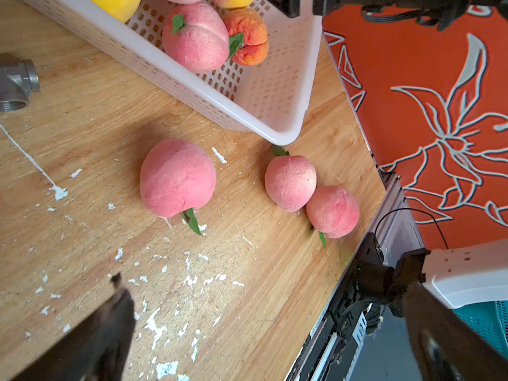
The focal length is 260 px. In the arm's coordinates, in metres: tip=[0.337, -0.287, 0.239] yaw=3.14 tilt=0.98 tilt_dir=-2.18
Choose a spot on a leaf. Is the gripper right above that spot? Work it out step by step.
Leaf: pixel (188, 214)
Going straight down, the gripper lands at: (118, 260)
Error right in the picture ≈ 0.051 m
Error up in the picture ≈ 0.042 m
Picture right, in the arm's axes = (cos(yaw), sin(yaw)) = (cos(3.14), sin(3.14)) = (-1.000, 0.002)
Picture up, in the arm's axes = (-sin(yaw), cos(yaw)) = (-0.002, -1.000)
Move = error right · picture right + error up · picture up = 0.051 · (-1.000, 0.002) + 0.042 · (-0.002, -1.000) = (-0.051, -0.042) m
Goal = tip + move = (0.337, -0.287) + (-0.051, -0.042) = (0.286, -0.329) m
Length of the move = √((-0.051)² + (-0.042)²) = 0.066 m
Lined up (within 0.02 m)? 0.066 ≥ 0.02, so no
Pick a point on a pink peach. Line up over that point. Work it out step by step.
Pink peach: pixel (332, 211)
Going straight down, the gripper lands at: (118, 260)
Error right in the picture ≈ 0.272 m
Error up in the picture ≈ 0.053 m
Picture right, in the arm's axes = (cos(yaw), sin(yaw)) = (cos(3.14), sin(3.14)) = (-1.000, 0.002)
Picture up, in the arm's axes = (-sin(yaw), cos(yaw)) = (-0.002, -1.000)
Move = error right · picture right + error up · picture up = 0.272 · (-1.000, 0.002) + 0.053 · (-0.002, -1.000) = (-0.272, -0.052) m
Goal = tip + move = (0.337, -0.287) + (-0.272, -0.052) = (0.065, -0.339) m
Length of the move = √((-0.272)² + (-0.052)²) = 0.277 m
Lined up before the move (within 0.02 m)? 0.277 ≥ 0.02, so no
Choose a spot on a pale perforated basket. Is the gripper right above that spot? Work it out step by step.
Pale perforated basket: pixel (255, 98)
Going straight down, the gripper lands at: (118, 260)
Error right in the picture ≈ 0.141 m
Error up in the picture ≈ 0.195 m
Picture right, in the arm's axes = (cos(yaw), sin(yaw)) = (cos(3.14), sin(3.14)) = (-1.000, 0.002)
Picture up, in the arm's axes = (-sin(yaw), cos(yaw)) = (-0.002, -1.000)
Move = error right · picture right + error up · picture up = 0.141 · (-1.000, 0.002) + 0.195 · (-0.002, -1.000) = (-0.141, -0.195) m
Goal = tip + move = (0.337, -0.287) + (-0.141, -0.195) = (0.196, -0.482) m
Length of the move = √((-0.141)² + (-0.195)²) = 0.241 m
Lined up (within 0.02 m)? 0.241 ≥ 0.02, so no
